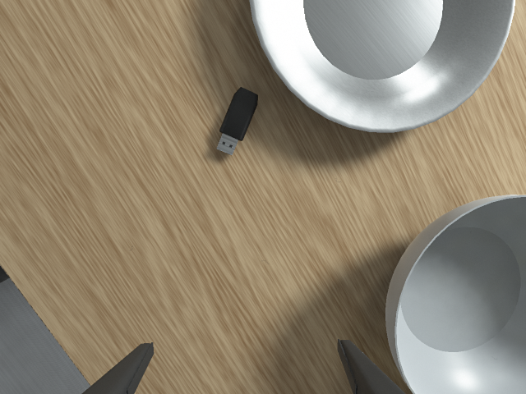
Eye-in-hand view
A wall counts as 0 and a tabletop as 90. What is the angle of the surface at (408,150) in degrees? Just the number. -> 90
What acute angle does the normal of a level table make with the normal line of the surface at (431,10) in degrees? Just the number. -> 0
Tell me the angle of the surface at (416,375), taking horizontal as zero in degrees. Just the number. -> 56
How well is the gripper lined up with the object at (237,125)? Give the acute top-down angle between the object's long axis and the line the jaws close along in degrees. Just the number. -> 66
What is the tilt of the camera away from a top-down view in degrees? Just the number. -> 9
